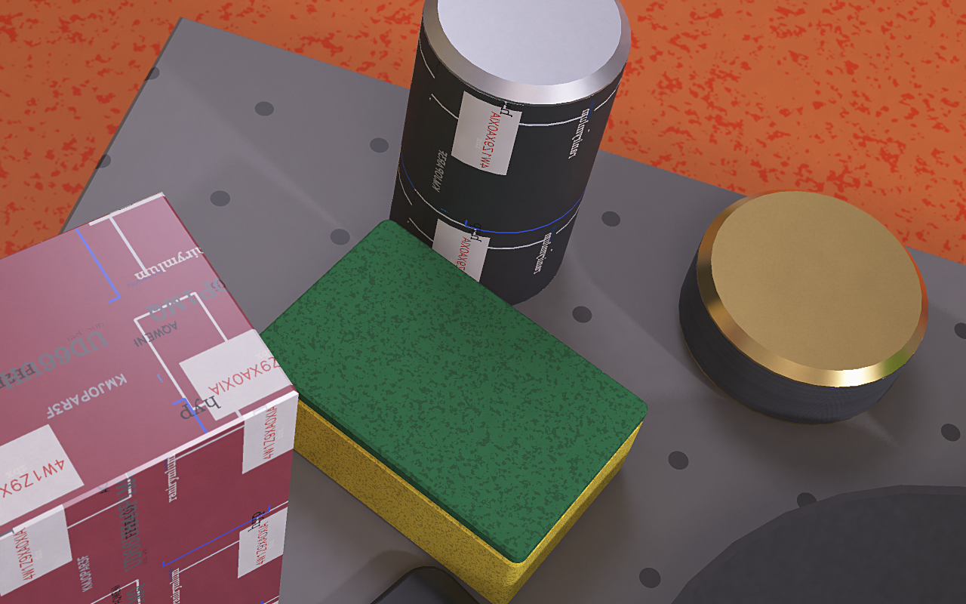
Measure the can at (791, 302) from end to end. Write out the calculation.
Real size ≈ 8.3 cm
Edges: (695, 254), (909, 361)
Size in the image = √((909 − 695)² + (361 − 254)²) = 239 px
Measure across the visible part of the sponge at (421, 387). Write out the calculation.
Real size ≈ 11.6 cm
Edges: (302, 295), (582, 513)
Size in the image = √((582 − 302)² + (513 − 295)²) = 355 px
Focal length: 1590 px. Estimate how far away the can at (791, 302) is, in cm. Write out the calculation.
Distance = focal length × real size ÷ size in the image = 1590 × 8.3 ÷ 239 = 55.2 cm
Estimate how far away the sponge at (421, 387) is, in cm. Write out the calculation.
Distance = focal length × real size ÷ size in the image = 1590 × 11.6 ÷ 355 = 52.0 cm
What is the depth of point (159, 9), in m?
1.446
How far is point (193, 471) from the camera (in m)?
0.368
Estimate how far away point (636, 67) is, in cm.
149.2
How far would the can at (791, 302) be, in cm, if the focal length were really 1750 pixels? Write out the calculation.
Distance = focal length × real size ÷ size in the image = 1750 × 8.3 ÷ 239 = 60.8 cm
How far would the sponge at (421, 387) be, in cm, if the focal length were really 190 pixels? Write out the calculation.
Distance = focal length × real size ÷ size in the image = 190 × 11.6 ÷ 355 = 6.2 cm
